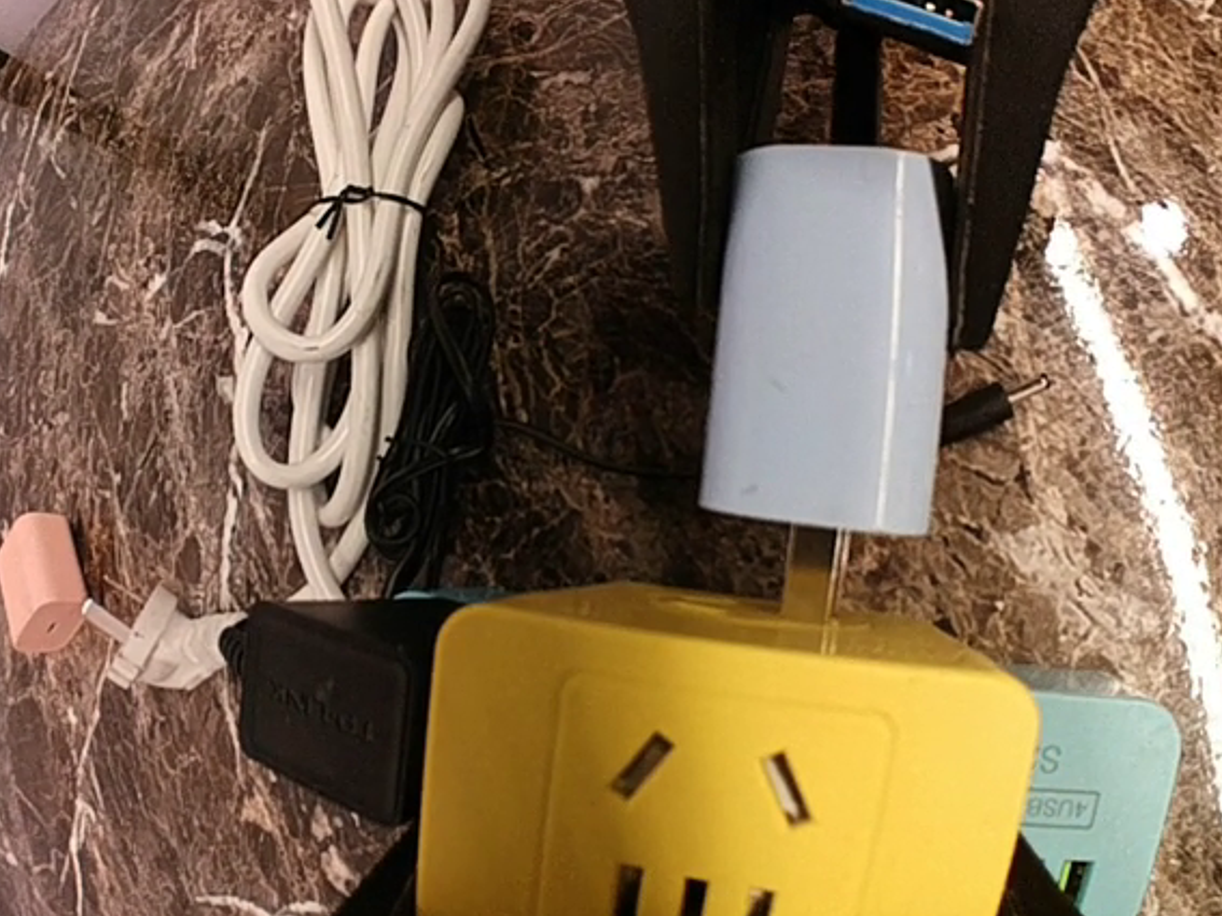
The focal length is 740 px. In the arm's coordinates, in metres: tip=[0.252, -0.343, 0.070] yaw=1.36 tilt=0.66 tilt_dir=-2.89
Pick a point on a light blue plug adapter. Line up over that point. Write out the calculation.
Light blue plug adapter: at (1108, 759)
Where the gripper would land: (655, 843)
Offset right in the image ≈ 0.070 m
Offset up in the image ≈ 0.003 m
Image right, in the arm's axes = (cos(yaw), sin(yaw)) = (cos(1.36), sin(1.36)) = (0.209, 0.978)
Image up, in the arm's axes = (-sin(yaw), cos(yaw)) = (-0.978, 0.209)
Move = offset right · image right + offset up · image up = 0.070 · (0.209, 0.978) + 0.003 · (-0.978, 0.209) = (0.012, 0.069) m
Goal = tip + move = (0.252, -0.343) + (0.012, 0.069) = (0.264, -0.274) m
Length of the move = √(0.012² + 0.069²) = 0.070 m
Lined up already (within 0.02 m)? 0.070 ≥ 0.02, so no
